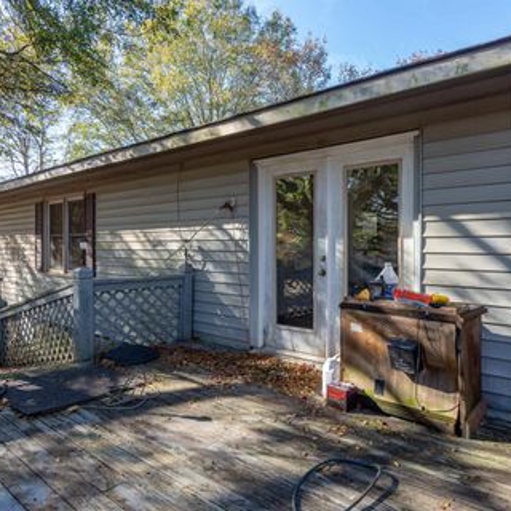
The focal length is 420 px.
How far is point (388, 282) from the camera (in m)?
3.314
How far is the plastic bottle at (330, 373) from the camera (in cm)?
328.3
